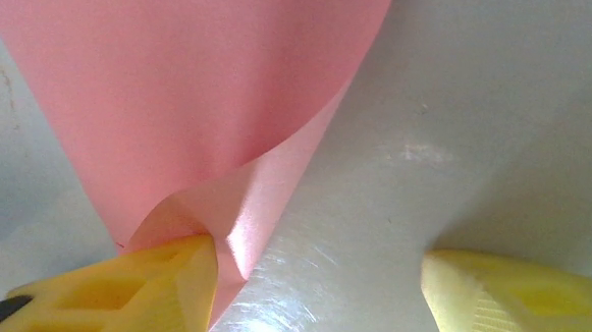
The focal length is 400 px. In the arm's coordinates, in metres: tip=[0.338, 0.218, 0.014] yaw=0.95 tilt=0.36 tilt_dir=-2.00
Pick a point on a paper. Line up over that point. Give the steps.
Paper: pixel (189, 30)
Spot straight below the gripper: (334, 245)
Offset right in the picture ≈ -0.030 m
Offset up in the picture ≈ 0.051 m
Picture right, in the arm's axes = (cos(yaw), sin(yaw)) = (cos(0.95), sin(0.95)) = (0.582, 0.813)
Picture up, in the arm's axes = (-sin(yaw), cos(yaw)) = (-0.813, 0.582)
Move = offset right × picture right + offset up × picture up = -0.030 × (0.582, 0.813) + 0.051 × (-0.813, 0.582) = (-0.059, 0.005) m
Goal = tip + move = (0.338, 0.218) + (-0.059, 0.005) = (0.279, 0.223) m
Length of the move = √((-0.059)² + 0.005²) = 0.059 m
Lined up to begin with (within 0.02 m)? 0.059 ≥ 0.02, so no
